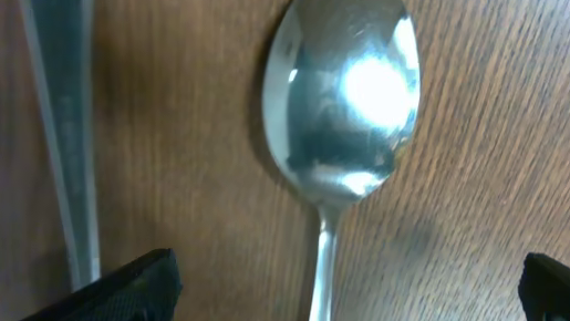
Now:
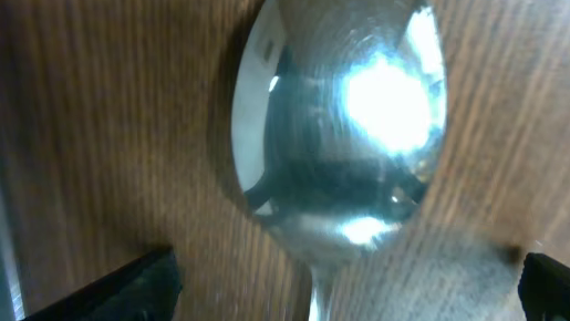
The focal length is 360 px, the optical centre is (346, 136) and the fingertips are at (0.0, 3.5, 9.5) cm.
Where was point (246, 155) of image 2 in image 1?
[272, 125]
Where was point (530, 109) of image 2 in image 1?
[489, 89]
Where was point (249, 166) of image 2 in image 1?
[275, 134]
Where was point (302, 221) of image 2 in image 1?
[313, 175]
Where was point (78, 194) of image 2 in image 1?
[143, 153]
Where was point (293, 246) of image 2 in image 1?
[306, 193]
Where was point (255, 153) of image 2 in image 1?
[279, 124]
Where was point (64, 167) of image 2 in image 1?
[135, 133]
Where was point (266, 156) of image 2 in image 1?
[287, 127]
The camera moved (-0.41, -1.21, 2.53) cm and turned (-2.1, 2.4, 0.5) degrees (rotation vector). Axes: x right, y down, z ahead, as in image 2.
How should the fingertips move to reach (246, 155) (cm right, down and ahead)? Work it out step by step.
In image 1: (272, 125)
Lens distortion: small
With the camera's turn undone = (272, 125) rotated by (2.1, -2.4, -0.5) degrees = (256, 112)
Disparity in y = 112 - 155 = -43 px
Pixels from centre = 112 - 136 = -24 px
Depth = (focal length · move down - pixels from centre · move ahead) / disparity = (360 · (-1.21) - (-24) · 2.53) / (-43) = (-435.6 - (-60.72)) / (-43) = -374.88 / (-43) = 8.7 cm
Right of the camera = (x - centre x) · depth / focal length = (246 - 346) · 8.7 / 360 = -2.4 cm
Down from the camera = (y - centre y) · depth / focal length = (155 - 136) · 8.7 / 360 = 0.5 cm
Offset = (right, down, depth) - fingertips = (-2.4, 0.5, 8.7) - (0.0, 3.5, 9.5) = (-2.4, -3.0, -0.8) cm
Between the fingers? no
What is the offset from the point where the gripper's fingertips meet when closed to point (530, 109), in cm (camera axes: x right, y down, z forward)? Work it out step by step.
In image 1: (489, 89)
Lens distortion: small
With the camera's turn undone = (489, 89) rotated by (2.1, -2.4, -0.5) degrees = (472, 75)
Disparity in x = 472 - 530 = -58 px
Pixels from centre = 472 - 346 = 126 px
Depth = (focal length · move right - pixels from centre · move ahead) / disparity = (360 · (-0.41) - 126 · 2.53) / (-58) = (-147.6 - 318.78) / (-58) = -466.38 / (-58) = 8.0 cm
Right of the camera = (x - centre x) · depth / focal length = (530 - 346) · 8.0 / 360 = 4.1 cm
Down from the camera = (y - centre y) · depth / focal length = (109 - 136) · 8.0 / 360 = -0.6 cm
Offset = (right, down, depth) - fingertips = (4.1, -0.6, 8.0) - (0.0, 3.5, 9.5) = (4.1, -4.1, -1.5) cm
Between the fingers? no
